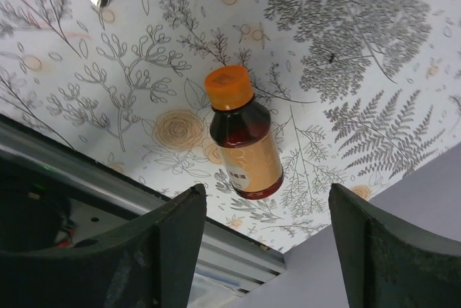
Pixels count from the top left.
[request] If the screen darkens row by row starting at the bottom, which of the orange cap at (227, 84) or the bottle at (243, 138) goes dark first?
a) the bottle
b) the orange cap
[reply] a
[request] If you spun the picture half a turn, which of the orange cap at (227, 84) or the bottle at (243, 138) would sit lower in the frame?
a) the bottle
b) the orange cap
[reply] b
